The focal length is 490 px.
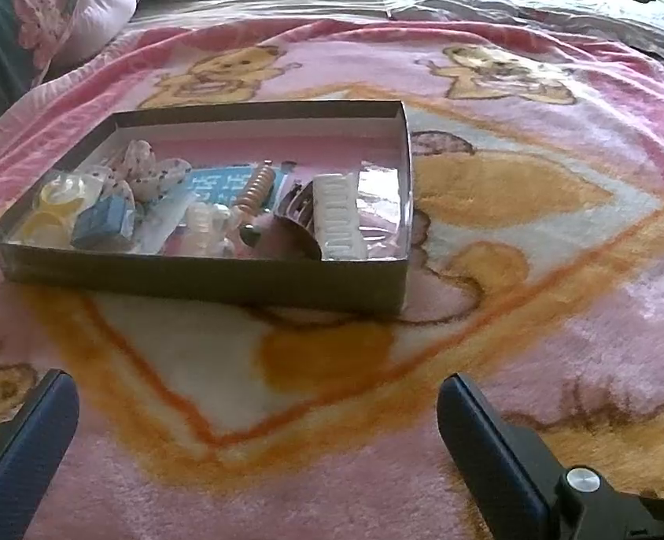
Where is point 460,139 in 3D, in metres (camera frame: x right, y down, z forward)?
(0.125, -0.121, 0.438)

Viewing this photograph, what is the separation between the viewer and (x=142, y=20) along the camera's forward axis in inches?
40.26

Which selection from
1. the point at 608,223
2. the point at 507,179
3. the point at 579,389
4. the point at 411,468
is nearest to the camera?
the point at 411,468

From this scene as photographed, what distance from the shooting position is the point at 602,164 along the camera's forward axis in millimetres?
392

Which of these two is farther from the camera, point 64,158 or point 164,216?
point 64,158

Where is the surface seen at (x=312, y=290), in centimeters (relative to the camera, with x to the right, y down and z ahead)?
(-1.1, 1.1, 27.4)

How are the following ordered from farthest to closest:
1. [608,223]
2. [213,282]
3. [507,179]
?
[507,179], [608,223], [213,282]

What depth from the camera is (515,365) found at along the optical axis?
0.805 ft

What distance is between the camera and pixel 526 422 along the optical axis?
21.6cm

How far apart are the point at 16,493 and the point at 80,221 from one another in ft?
0.935

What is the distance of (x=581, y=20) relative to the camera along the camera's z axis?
0.720 m

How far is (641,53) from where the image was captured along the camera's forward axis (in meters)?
0.662

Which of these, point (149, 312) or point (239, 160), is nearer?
point (149, 312)

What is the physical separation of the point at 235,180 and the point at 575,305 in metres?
0.278

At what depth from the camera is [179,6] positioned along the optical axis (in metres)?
1.114

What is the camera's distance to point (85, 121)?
543 mm

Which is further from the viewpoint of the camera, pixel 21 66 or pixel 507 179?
pixel 21 66

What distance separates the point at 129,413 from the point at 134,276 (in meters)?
0.094

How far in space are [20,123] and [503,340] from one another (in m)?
0.634

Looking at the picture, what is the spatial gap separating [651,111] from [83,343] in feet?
2.078

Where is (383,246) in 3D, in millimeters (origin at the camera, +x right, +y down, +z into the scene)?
(34, -15, 320)

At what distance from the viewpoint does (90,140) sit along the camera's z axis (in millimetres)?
422

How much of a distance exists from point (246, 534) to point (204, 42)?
735 mm
